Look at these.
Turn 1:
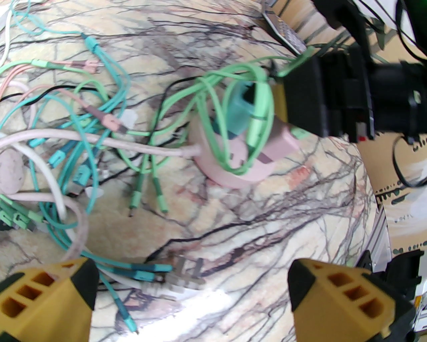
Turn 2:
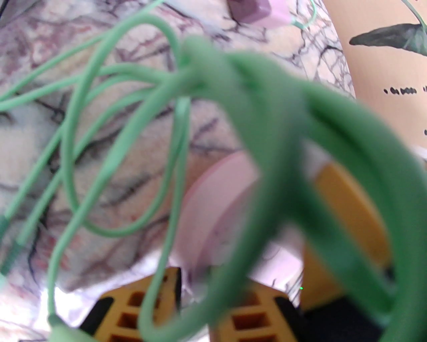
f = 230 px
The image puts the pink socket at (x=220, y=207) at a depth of 95 mm.
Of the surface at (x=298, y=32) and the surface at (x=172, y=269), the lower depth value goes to the surface at (x=172, y=269).
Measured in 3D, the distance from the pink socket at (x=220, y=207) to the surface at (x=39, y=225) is 83 mm.
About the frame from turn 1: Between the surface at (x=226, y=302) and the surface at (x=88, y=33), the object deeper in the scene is the surface at (x=88, y=33).
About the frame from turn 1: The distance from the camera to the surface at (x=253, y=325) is 183 mm.
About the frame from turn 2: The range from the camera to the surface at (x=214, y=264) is 95 mm.
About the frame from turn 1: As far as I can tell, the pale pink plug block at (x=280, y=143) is 181 mm from the camera.
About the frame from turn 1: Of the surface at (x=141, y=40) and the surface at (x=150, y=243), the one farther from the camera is the surface at (x=141, y=40).
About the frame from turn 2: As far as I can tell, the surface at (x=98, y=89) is 90 mm from the camera.
